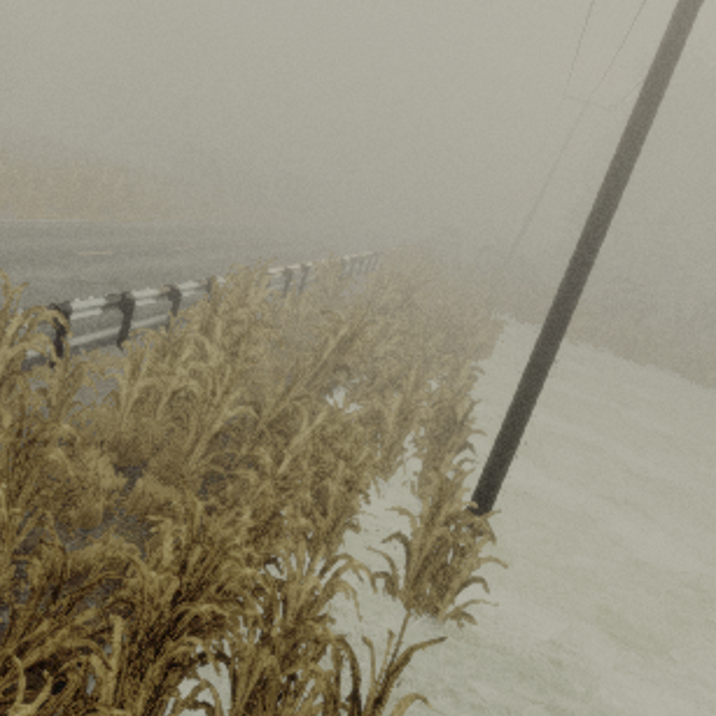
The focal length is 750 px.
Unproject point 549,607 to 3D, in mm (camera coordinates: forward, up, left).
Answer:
(10082, -3060, -2227)

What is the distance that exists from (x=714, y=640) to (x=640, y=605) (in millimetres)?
894

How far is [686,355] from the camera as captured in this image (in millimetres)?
33778

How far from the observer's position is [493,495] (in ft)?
34.3

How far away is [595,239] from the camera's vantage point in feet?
31.8

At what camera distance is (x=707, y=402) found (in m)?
31.3

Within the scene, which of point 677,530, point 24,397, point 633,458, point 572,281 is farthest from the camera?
point 633,458

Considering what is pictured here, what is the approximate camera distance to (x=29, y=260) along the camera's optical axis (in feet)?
49.3

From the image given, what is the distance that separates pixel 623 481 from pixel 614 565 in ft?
18.0

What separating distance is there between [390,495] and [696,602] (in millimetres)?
4493

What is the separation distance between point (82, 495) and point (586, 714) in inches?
211

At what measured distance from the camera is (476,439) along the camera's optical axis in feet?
55.8

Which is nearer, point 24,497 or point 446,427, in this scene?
point 24,497

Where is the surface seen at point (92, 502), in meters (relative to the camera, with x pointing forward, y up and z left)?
(6.57, -1.32, 2.46)

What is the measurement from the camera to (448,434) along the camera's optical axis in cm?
1251

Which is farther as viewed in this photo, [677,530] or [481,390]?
[481,390]

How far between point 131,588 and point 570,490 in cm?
1126

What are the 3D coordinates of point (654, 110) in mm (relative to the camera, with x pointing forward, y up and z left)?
(9388, 2900, -3298)

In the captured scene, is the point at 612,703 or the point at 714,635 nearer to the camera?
the point at 612,703

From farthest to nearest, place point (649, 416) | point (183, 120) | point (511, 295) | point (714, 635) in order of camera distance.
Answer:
point (183, 120), point (511, 295), point (649, 416), point (714, 635)
